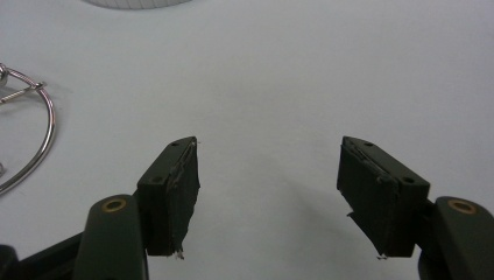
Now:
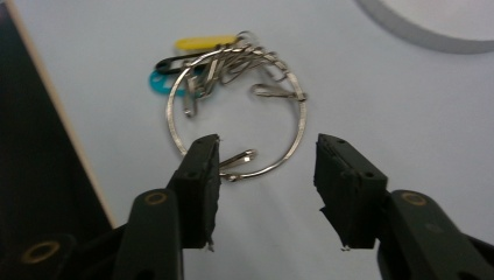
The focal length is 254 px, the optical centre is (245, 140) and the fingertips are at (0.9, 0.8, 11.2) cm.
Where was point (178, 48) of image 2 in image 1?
out of view
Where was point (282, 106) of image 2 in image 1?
[35, 108]
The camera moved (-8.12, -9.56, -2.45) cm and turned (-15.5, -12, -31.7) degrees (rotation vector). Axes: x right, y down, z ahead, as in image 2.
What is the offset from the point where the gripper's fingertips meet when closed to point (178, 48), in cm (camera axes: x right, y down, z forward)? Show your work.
Match in image 1: out of view, so can't triangulate
Estimated depth: about 19.0 cm
Right of the camera = (x - centre x) * depth / focal length = (178 - 245) * 19.0 / 254 = -5.0 cm
Down from the camera = (y - centre y) * depth / focal length = (48 - 140) * 19.0 / 254 = -6.9 cm
From the fingertips = (right, down, depth) - fingertips = (-5.0, -6.9, 19.0) - (0.9, 0.8, 11.2) = (-5.9, -7.7, 7.8) cm
If I closed now, would that point be between the fingertips? no
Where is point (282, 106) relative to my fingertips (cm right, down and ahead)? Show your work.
Match in image 1: (35, 108)
Lens distortion: small
With the camera's turn undone = (35, 108) rotated by (15.5, 12, 31.7) degrees = (155, -49)
Disparity in y = -49 - 106 = -155 px
Pixels from centre = -49 - 140 = -189 px
Depth = (focal length * move down - pixels from centre * move ahead) / disparity = (254 * (-9.56) - (-189) * (-2.45)) / (-155) = (-2428.24 - 463.05) / (-155) = -2891.29 / (-155) = 18.7 cm
Right of the camera = (x - centre x) * depth / focal length = (282 - 245) * 18.7 / 254 = 2.7 cm
Down from the camera = (y - centre y) * depth / focal length = (106 - 140) * 18.7 / 254 = -2.5 cm
From the fingertips = (right, down, depth) - fingertips = (2.7, -2.5, 18.7) - (0.9, 0.8, 11.2) = (1.8, -3.3, 7.5) cm
If I closed now, would that point be between the fingertips? no
